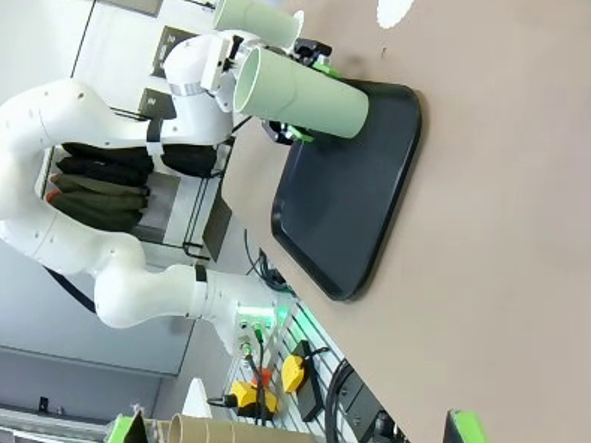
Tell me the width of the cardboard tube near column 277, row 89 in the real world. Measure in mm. approx. 73mm
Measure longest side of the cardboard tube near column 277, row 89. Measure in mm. approx. 170mm
